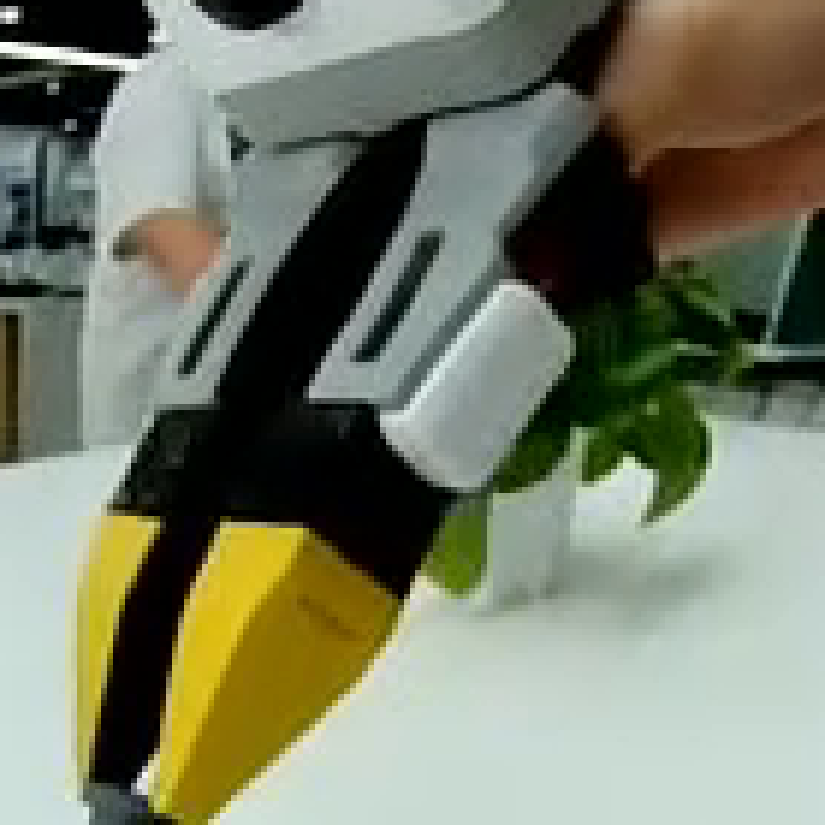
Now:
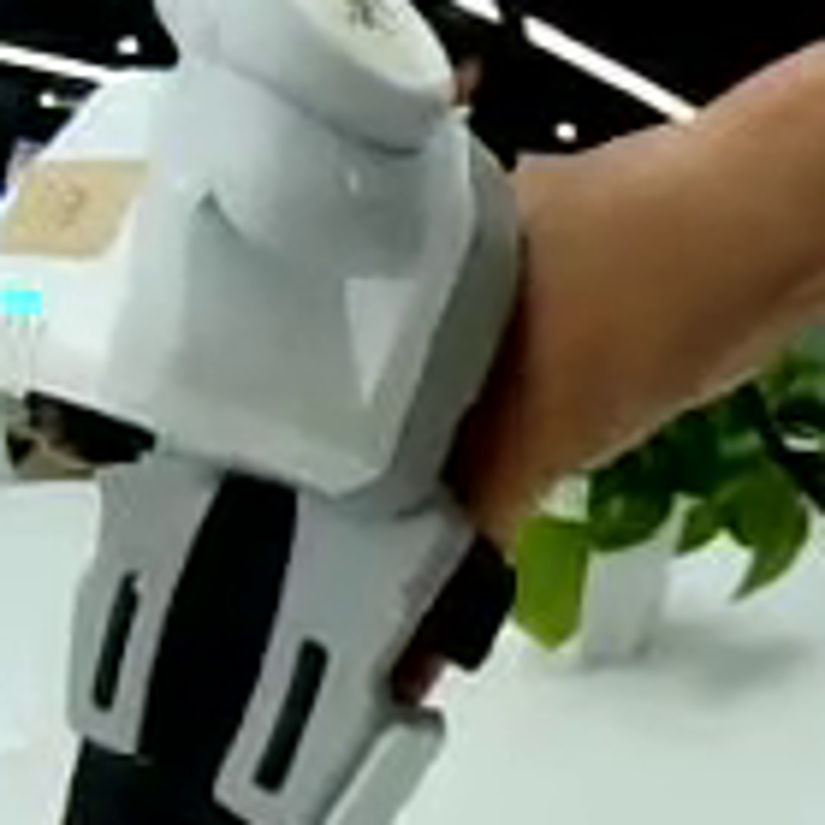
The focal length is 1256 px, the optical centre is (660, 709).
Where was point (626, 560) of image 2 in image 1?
[527, 499]
